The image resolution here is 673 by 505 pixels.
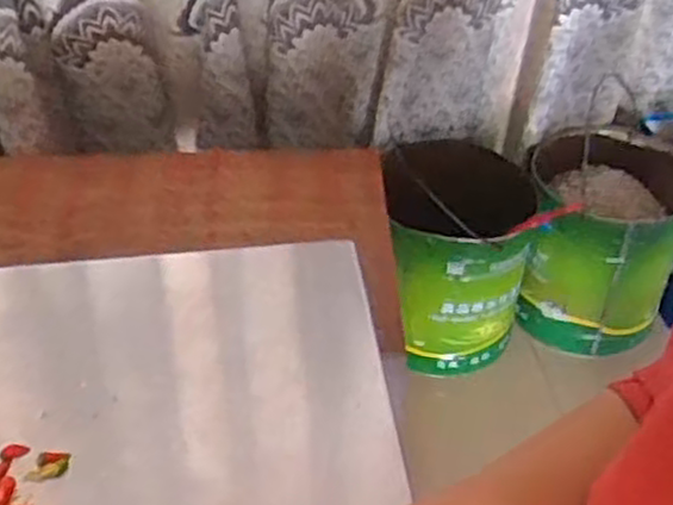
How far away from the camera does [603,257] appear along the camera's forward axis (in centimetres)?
132.7

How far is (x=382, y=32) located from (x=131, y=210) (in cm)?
48.1

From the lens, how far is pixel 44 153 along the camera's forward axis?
4.033ft

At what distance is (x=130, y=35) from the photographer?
1.218 m

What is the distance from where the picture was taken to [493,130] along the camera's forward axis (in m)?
1.447

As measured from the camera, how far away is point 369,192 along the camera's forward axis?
119.5cm

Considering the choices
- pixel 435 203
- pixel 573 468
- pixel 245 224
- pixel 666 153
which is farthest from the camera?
pixel 666 153

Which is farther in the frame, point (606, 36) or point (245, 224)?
point (606, 36)

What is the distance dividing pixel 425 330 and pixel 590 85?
0.462 metres

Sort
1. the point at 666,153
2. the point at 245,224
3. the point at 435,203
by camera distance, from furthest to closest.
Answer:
1. the point at 666,153
2. the point at 435,203
3. the point at 245,224

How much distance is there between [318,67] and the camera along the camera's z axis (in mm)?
1280

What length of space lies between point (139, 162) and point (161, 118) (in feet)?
0.549

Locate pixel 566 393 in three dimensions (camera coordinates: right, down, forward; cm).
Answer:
(38.5, 23.6, 145.7)

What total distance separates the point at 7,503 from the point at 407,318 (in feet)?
2.920

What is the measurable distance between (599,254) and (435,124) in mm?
326

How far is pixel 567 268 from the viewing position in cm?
137.3

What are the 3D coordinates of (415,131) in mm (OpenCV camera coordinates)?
(126, -194, 1390)

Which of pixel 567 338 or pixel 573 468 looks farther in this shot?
pixel 567 338

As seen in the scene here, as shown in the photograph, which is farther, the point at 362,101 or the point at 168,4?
the point at 362,101

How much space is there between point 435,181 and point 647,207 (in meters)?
0.354

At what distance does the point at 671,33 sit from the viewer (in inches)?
54.17

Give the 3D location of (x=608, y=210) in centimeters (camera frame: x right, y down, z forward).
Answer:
(42.1, -6.6, 135.1)

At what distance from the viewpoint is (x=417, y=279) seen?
51.42 inches
